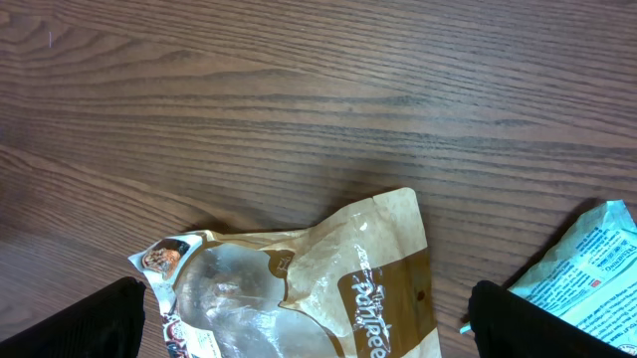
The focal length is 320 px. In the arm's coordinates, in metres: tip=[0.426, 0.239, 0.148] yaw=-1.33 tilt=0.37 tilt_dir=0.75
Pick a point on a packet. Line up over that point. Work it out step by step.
Packet: pixel (315, 291)
Spot straight below the gripper: (350, 210)
Gap right in the image: about -0.022 m
Gap up in the image: about -0.054 m
Image right, in the arm's axes = (cos(yaw), sin(yaw)) = (cos(-1.33), sin(-1.33)) = (0.238, -0.971)
Image up, in the arm's axes = (-sin(yaw), cos(yaw)) = (0.971, 0.238)
Move = gap right * image right + gap up * image up = -0.022 * (0.238, -0.971) + (-0.054) * (0.971, 0.238) = (-0.058, 0.009) m
Goal = tip + move = (0.426, 0.239) + (-0.058, 0.009) = (0.368, 0.248) m
Distance to move = sqrt((-0.058)^2 + 0.009^2) = 0.059 m
Lined up before the move (within 0.02 m)? 0.059 >= 0.02, so no
